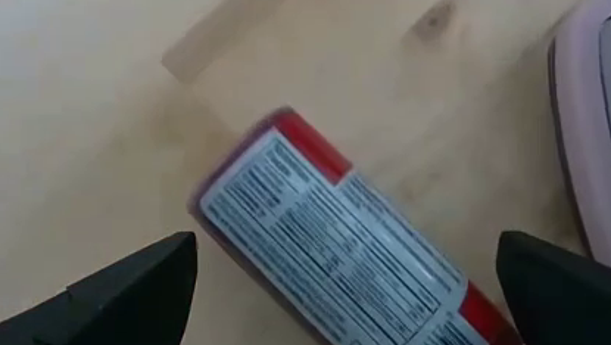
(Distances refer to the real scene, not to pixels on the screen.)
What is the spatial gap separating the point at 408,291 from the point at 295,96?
0.207ft

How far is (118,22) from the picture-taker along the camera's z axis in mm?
133

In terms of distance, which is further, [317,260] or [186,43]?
[186,43]

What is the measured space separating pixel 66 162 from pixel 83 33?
37 millimetres

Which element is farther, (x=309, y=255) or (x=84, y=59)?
(x=84, y=59)

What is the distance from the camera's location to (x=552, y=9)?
14.7cm

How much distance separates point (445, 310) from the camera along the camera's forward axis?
100mm

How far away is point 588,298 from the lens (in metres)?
0.078

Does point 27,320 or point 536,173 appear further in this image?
point 536,173

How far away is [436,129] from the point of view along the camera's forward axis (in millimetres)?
137

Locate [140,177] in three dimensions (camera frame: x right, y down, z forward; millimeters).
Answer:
(-44, 1, 127)

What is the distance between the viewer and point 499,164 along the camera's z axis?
137 mm

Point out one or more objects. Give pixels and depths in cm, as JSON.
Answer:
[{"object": "small red bottle", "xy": [357, 282], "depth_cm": 9.9}]

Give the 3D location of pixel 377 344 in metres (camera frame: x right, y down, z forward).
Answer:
(0.015, 0.036, 0.100)

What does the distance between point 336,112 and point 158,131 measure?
0.049 meters

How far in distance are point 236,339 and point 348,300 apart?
0.130 ft

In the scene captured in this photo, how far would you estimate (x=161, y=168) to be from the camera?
128 millimetres

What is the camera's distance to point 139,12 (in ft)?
0.440
